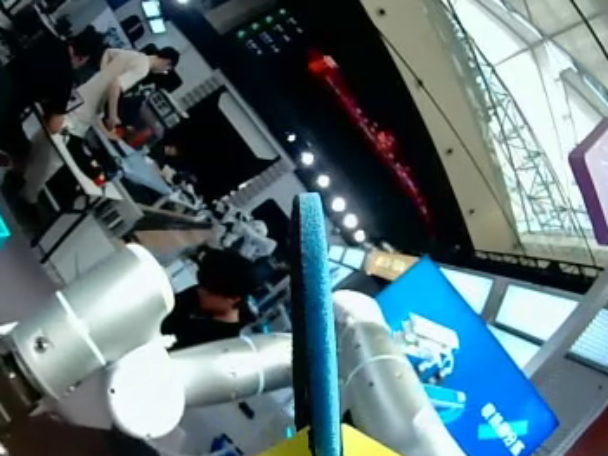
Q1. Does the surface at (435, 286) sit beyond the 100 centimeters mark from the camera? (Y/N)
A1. Y

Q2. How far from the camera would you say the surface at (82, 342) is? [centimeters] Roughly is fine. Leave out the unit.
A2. 31

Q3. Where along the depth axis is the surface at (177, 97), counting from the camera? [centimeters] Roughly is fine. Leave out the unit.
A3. 610

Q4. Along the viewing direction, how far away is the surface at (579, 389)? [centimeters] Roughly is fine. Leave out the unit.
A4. 189

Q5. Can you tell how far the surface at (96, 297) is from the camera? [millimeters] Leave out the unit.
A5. 329

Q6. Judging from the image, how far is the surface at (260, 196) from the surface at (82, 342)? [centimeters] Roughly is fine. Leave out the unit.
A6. 616

